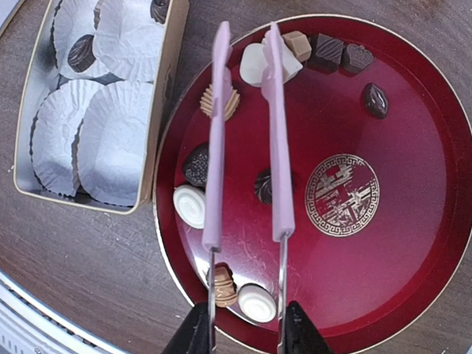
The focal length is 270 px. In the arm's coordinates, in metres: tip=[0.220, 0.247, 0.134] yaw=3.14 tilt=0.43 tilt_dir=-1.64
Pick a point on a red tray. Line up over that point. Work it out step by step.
Red tray: at (370, 265)
Going straight down, the gripper lands at: (241, 238)
Error right in the image ~ 0.118 m
Error up in the image ~ -0.036 m
Image right, in the arm's axes = (cos(yaw), sin(yaw)) = (cos(3.14), sin(3.14)) = (-1.000, 0.002)
Image up, in the arm's axes = (-sin(yaw), cos(yaw)) = (-0.002, -1.000)
Move = error right * image right + error up * image up = 0.118 * (-1.000, 0.002) + (-0.036) * (-0.002, -1.000) = (-0.118, 0.036) m
Goal = tip + move = (0.220, 0.247) + (-0.118, 0.036) = (0.102, 0.283) m
Length of the move = sqrt((-0.118)**2 + 0.036**2) = 0.123 m
Lined up already (within 0.02 m)? 0.123 >= 0.02, so no
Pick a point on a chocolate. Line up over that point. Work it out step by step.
Chocolate: at (358, 57)
Going straight down, the gripper lands at: (241, 238)
Error right in the image ~ 0.099 m
Error up in the image ~ 0.147 m
Image right, in the arm's axes = (cos(yaw), sin(yaw)) = (cos(3.14), sin(3.14)) = (-1.000, 0.002)
Image up, in the arm's axes = (-sin(yaw), cos(yaw)) = (-0.002, -1.000)
Move = error right * image right + error up * image up = 0.099 * (-1.000, 0.002) + 0.147 * (-0.002, -1.000) = (-0.099, -0.147) m
Goal = tip + move = (0.220, 0.247) + (-0.099, -0.147) = (0.121, 0.100) m
Length of the move = sqrt((-0.099)**2 + (-0.147)**2) = 0.177 m
Lined up already (within 0.02 m)? 0.177 >= 0.02, so no
